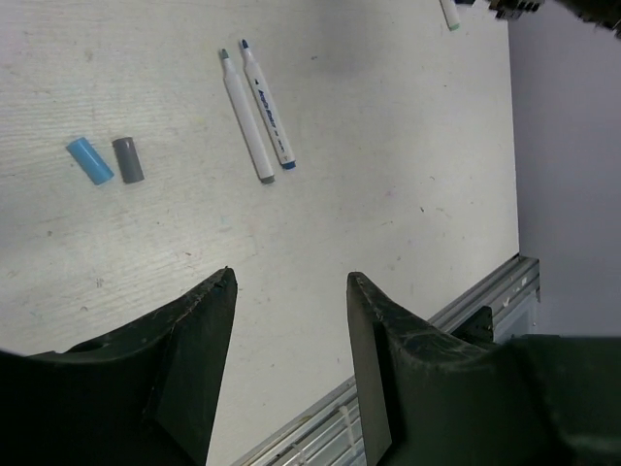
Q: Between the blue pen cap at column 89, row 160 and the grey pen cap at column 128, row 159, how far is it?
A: The Euclidean distance from the grey pen cap at column 128, row 159 to the blue pen cap at column 89, row 160 measures 2.4 cm.
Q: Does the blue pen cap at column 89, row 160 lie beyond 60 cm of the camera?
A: No.
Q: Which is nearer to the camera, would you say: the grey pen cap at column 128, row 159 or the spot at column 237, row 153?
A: For the grey pen cap at column 128, row 159 versus the spot at column 237, row 153, closer to the camera is the grey pen cap at column 128, row 159.
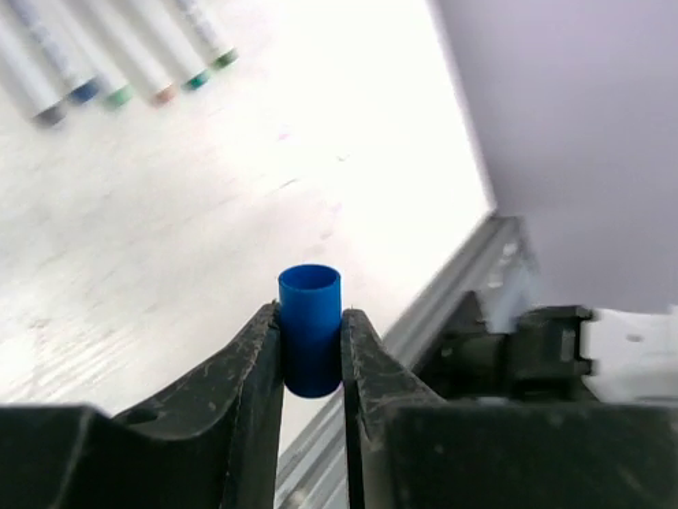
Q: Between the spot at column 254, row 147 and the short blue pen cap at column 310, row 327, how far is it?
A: The Euclidean distance from the short blue pen cap at column 310, row 327 to the spot at column 254, row 147 measures 26.0 cm.
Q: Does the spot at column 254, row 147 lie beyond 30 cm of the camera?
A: Yes.
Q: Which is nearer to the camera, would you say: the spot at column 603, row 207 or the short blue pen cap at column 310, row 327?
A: For the spot at column 603, row 207 versus the short blue pen cap at column 310, row 327, closer to the camera is the short blue pen cap at column 310, row 327.
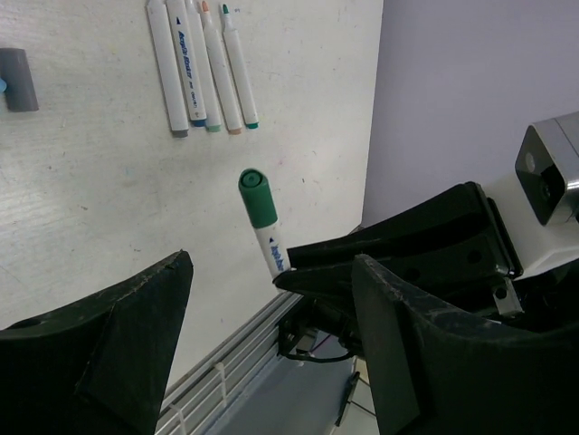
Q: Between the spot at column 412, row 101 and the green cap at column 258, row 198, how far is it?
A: The Euclidean distance from the green cap at column 258, row 198 to the spot at column 412, row 101 measures 63.7 cm.
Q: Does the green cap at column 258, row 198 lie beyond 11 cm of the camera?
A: Yes.
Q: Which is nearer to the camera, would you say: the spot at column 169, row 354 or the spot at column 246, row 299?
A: For the spot at column 169, row 354 versus the spot at column 246, row 299, closer to the camera is the spot at column 169, row 354.
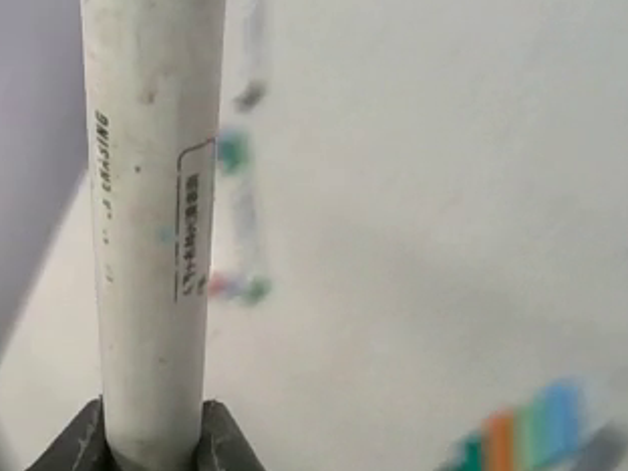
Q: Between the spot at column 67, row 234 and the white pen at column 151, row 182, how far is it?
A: The Euclidean distance from the white pen at column 151, row 182 to the spot at column 67, row 234 measures 58.0 cm.
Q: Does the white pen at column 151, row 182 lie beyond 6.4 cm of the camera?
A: Yes.
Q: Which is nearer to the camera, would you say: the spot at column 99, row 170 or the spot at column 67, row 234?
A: For the spot at column 99, row 170 versus the spot at column 67, row 234, closer to the camera is the spot at column 99, row 170.
